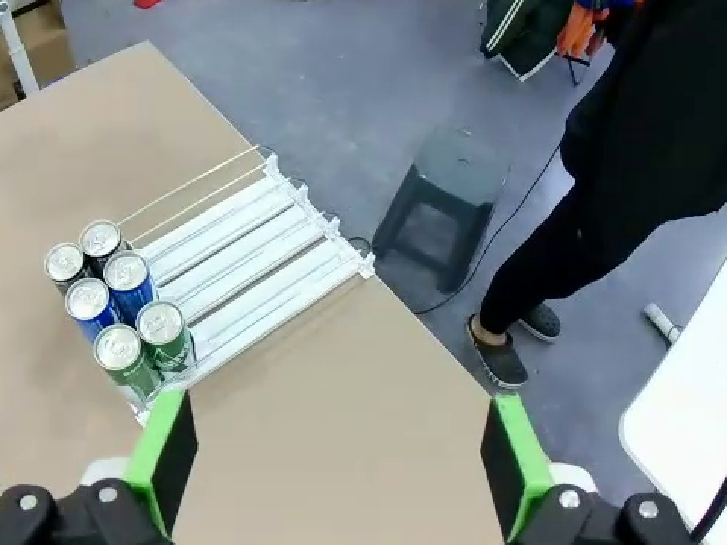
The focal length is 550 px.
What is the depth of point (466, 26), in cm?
259.4
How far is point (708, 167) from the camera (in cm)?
71.0
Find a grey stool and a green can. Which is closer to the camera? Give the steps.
Grey stool: pixel (454, 176), depth ≈ 149.9 cm
Green can: pixel (160, 324), depth ≈ 56.0 cm
Comparison: 56.0 < 149.9
Answer: green can
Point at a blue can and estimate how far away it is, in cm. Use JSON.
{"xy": [90, 302], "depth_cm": 56.2}
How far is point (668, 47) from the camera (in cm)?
64.2
